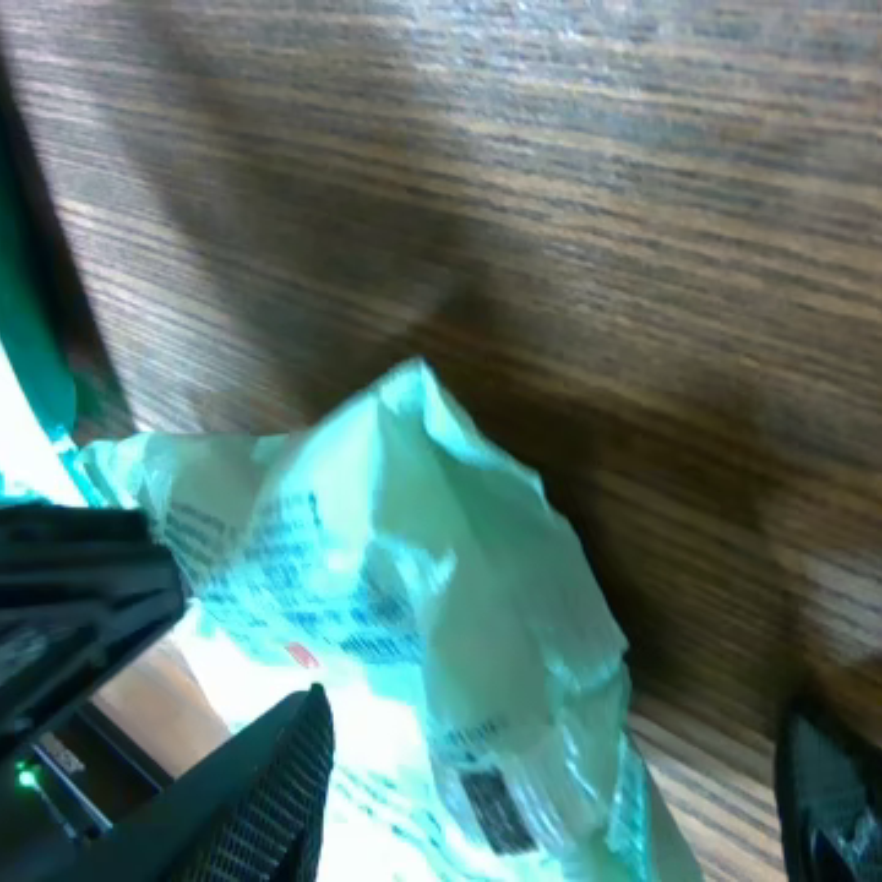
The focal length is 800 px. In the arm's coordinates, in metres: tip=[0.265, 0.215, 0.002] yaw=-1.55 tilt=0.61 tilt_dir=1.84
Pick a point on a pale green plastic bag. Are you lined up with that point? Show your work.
Pale green plastic bag: pixel (380, 554)
Where the gripper would land, going straight down: (554, 730)
Error right in the image ≈ -0.021 m
Error up in the image ≈ 0.020 m
Image right, in the arm's axes = (cos(yaw), sin(yaw)) = (cos(-1.55), sin(-1.55)) = (0.021, -1.000)
Image up, in the arm's axes = (-sin(yaw), cos(yaw)) = (1.000, 0.021)
Move = error right × image right + error up × image up = -0.021 × (0.021, -1.000) + 0.020 × (1.000, 0.021) = (0.020, 0.021) m
Goal = tip + move = (0.265, 0.215) + (0.020, 0.021) = (0.285, 0.236) m
Distance to move = √(0.020² + 0.021²) = 0.029 m
Lined up (within 0.02 m)? 0.029 ≥ 0.02, so no
